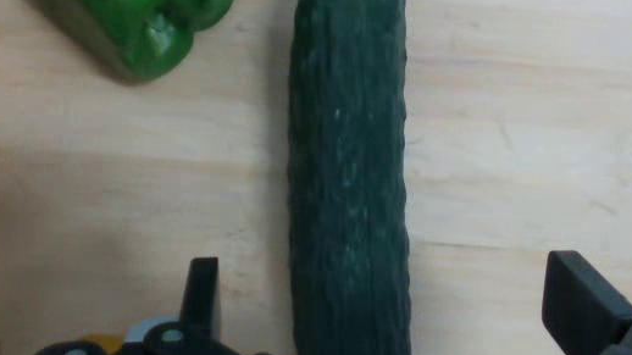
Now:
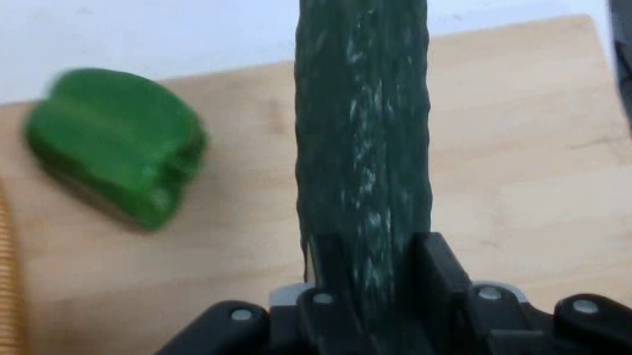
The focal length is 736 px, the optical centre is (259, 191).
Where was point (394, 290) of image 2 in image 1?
moved
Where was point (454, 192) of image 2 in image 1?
[571, 129]
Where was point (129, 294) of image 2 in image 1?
[87, 162]
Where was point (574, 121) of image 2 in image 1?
out of view
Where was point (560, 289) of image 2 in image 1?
out of view
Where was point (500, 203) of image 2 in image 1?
[631, 159]
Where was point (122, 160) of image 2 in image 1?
out of view
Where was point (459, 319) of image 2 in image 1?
on the gripper
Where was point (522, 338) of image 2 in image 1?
on the gripper
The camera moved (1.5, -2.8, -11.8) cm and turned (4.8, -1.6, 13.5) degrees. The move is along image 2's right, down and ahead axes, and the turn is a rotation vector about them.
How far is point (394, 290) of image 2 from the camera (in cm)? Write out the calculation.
Match in image 1: it moved, so can't triangulate
Depth by eye: about 18.5 cm
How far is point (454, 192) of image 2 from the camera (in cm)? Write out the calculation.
Match in image 1: (571, 129)
Lens distortion: small
With the camera's turn undone = (571, 129) rotated by (-4.8, 1.6, -13.5) degrees = (577, 116)
Shift in x = 577 - 454 = 123 px
Pixels from centre = 577 - 259 = 318 px
Depth = (focal length * move right - pixels from centre * move ahead) / shift = (736 * 1.5 - 318 * (-11.8)) / 123 = (1104 - (-3752.4)) / 123 = 4856.4 / 123 = 39.5 cm
